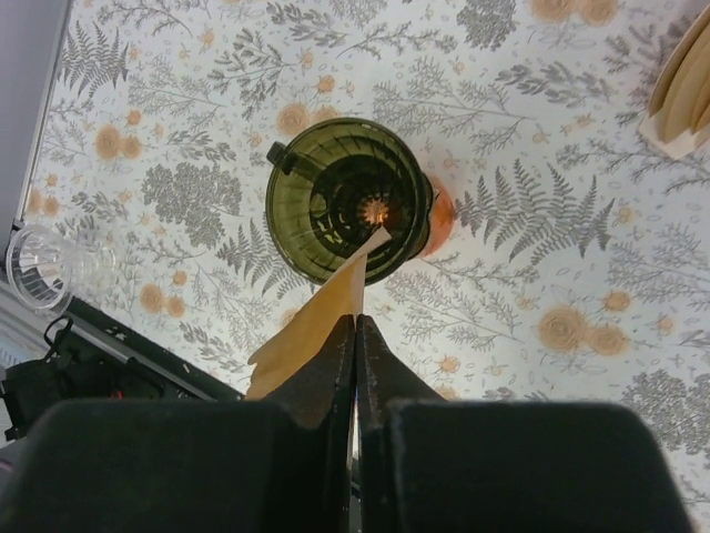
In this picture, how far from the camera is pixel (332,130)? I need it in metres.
approx. 0.273 m
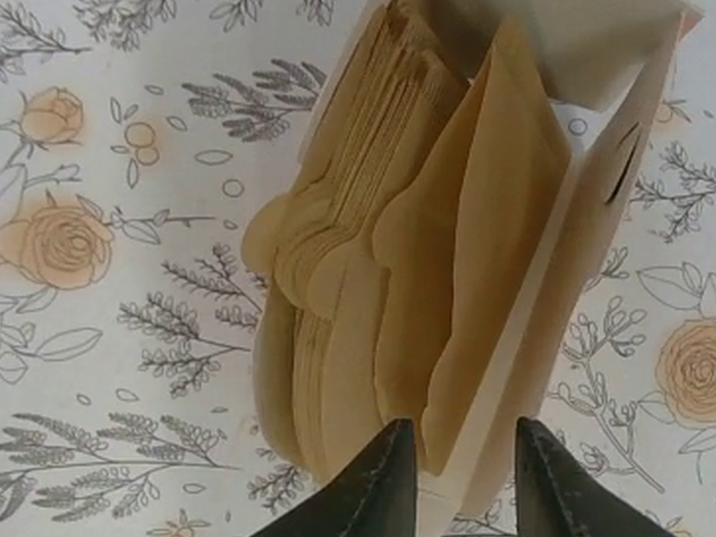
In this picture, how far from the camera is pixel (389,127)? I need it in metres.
approx. 0.155 m
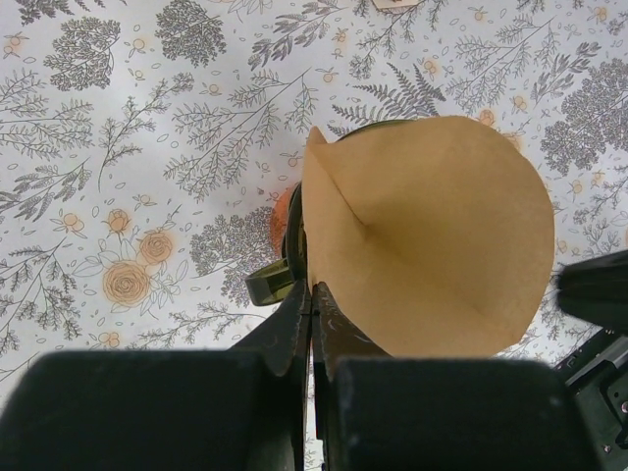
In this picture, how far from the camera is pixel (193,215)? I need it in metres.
approx. 0.347 m
